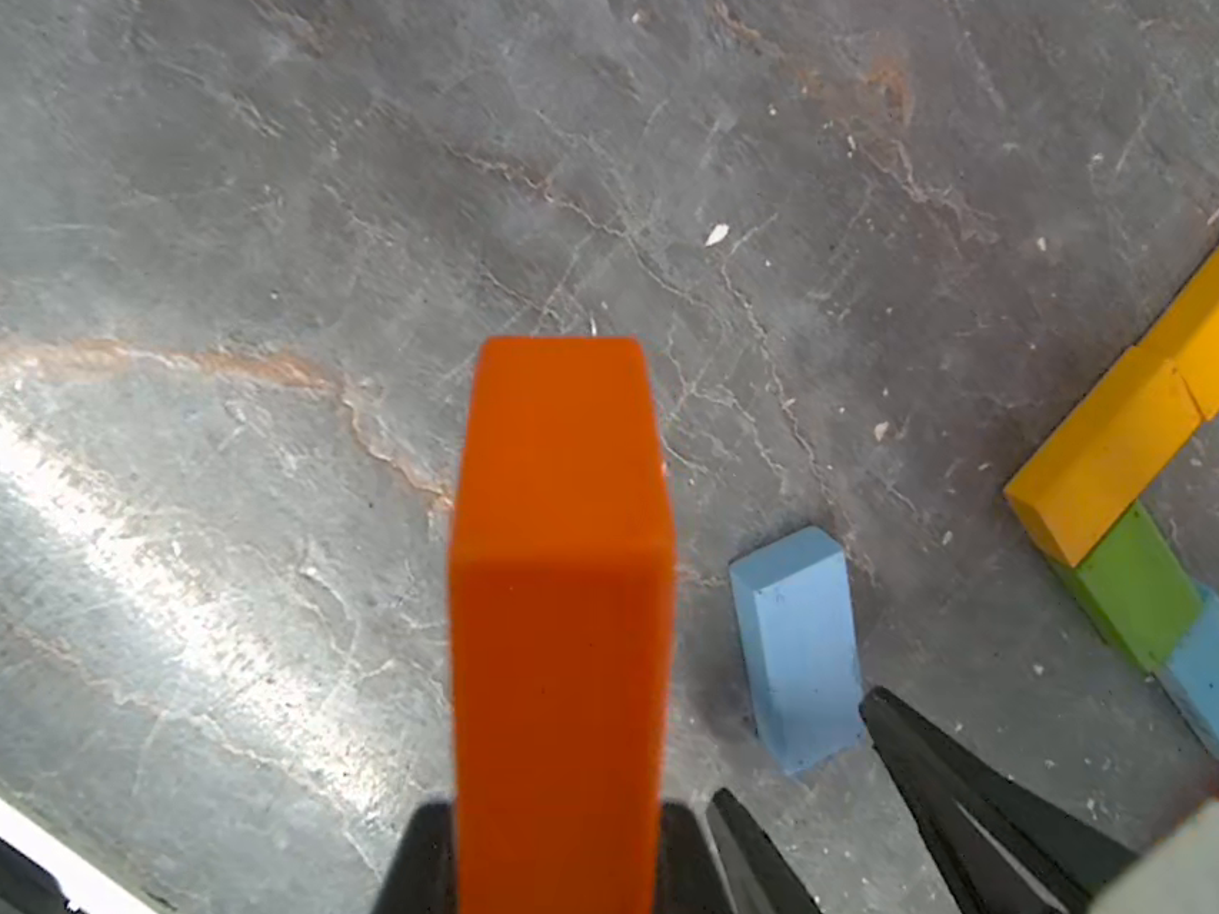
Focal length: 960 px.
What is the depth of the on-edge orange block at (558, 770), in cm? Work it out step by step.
True size ≈ 1.5 cm
Edges: (456, 770), (659, 770)
Apparent size = 659 - 456 = 203 px
Distance = focal length × true size / apparent size = 960 × 1.5 / 203 = 7.1 cm
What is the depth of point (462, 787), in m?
0.070
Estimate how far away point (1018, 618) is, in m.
0.310
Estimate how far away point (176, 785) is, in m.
0.220
